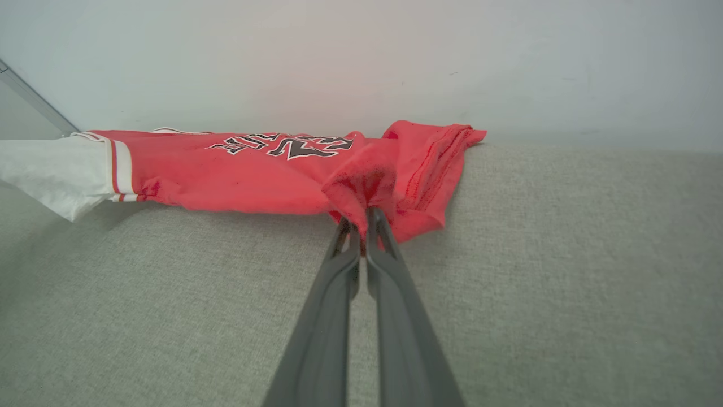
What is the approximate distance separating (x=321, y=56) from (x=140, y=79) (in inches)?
15.97

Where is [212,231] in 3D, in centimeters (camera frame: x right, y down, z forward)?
(-11.9, 2.4, 22.3)

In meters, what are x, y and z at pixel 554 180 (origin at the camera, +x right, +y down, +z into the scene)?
(0.149, -0.016, 0.208)

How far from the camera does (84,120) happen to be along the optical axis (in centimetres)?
73.0

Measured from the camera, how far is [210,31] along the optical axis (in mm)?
416

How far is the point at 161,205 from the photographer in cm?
25.7

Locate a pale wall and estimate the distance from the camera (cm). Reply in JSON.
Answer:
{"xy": [361, 56], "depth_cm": 38.8}

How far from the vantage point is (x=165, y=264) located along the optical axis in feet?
0.68

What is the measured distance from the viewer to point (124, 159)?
0.24 metres

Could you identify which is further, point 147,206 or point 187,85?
point 187,85

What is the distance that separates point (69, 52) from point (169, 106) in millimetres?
225

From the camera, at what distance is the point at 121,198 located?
235 millimetres

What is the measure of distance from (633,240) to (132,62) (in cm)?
74.9

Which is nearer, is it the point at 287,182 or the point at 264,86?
the point at 287,182

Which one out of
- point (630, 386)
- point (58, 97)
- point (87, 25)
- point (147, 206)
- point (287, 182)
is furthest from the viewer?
point (58, 97)

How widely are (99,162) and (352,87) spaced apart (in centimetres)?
32.4

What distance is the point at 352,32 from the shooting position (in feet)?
1.20

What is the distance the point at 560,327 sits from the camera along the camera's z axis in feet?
0.46
